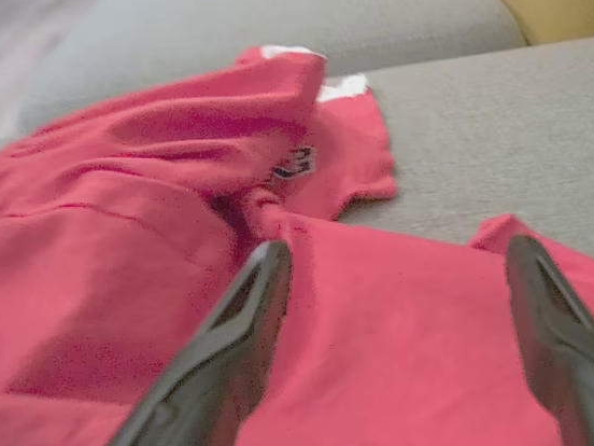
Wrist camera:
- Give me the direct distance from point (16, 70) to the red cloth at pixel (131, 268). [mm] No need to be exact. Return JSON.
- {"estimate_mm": 1851}
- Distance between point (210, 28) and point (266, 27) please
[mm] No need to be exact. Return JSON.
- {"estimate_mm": 62}
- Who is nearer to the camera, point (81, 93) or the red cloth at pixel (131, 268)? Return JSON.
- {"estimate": "red cloth at pixel (131, 268)"}
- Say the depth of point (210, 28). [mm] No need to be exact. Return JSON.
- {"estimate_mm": 587}
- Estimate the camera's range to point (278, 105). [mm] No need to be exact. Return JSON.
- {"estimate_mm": 227}
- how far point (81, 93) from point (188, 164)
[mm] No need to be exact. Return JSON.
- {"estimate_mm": 422}
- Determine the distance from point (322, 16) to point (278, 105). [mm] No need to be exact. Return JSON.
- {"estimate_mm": 379}
